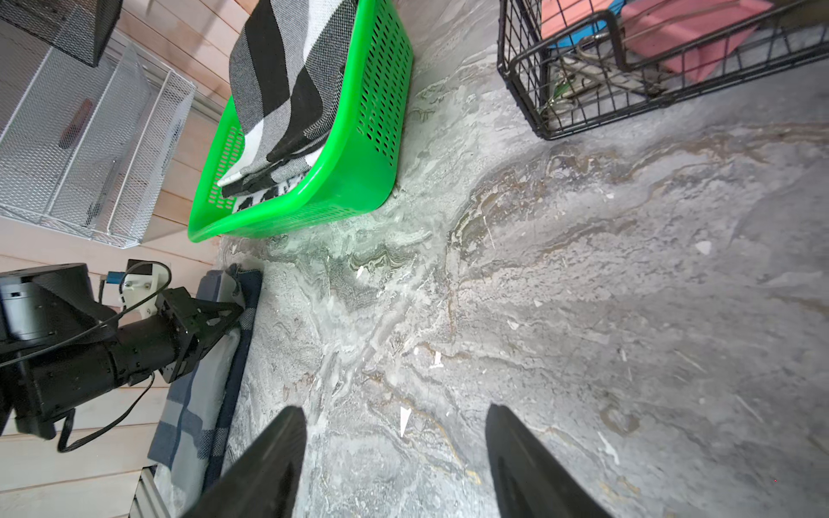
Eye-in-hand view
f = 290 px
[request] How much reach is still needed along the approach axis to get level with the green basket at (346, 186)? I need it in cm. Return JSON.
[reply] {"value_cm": 18.7}
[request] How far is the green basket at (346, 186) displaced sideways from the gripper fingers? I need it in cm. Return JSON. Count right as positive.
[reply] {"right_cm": -4.9}
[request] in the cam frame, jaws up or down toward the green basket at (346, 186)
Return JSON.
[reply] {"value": "up"}
